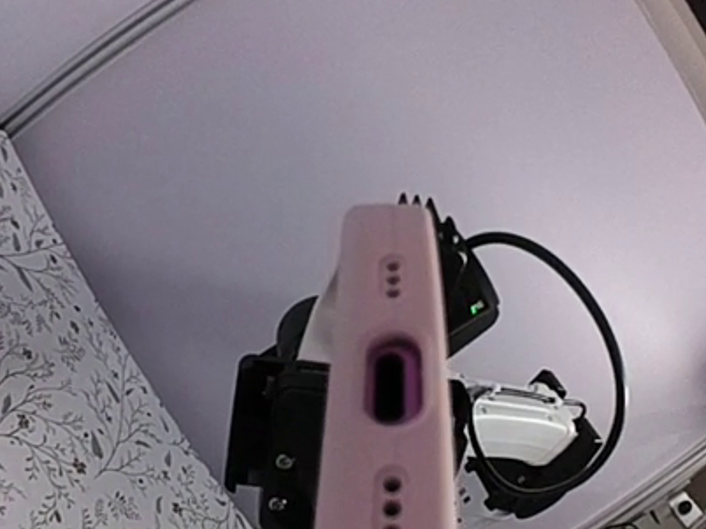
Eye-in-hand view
The distance from the camera to the surface at (678, 85) is 822 millimetres.
The distance from the camera to the surface at (97, 9) is 710 millimetres.
The distance from the camera to the surface at (151, 225) is 820 millimetres.
The distance from the camera to the surface at (499, 146) is 823 millimetres.
The distance from the camera to the surface at (116, 334) is 774 millimetres.
The distance from the camera to the surface at (636, 434) is 844 millimetres.
The surface at (520, 18) is at a depth of 815 millimetres.
The direct distance between the surface at (636, 434) and the surface at (520, 18) works out to 665 millimetres.
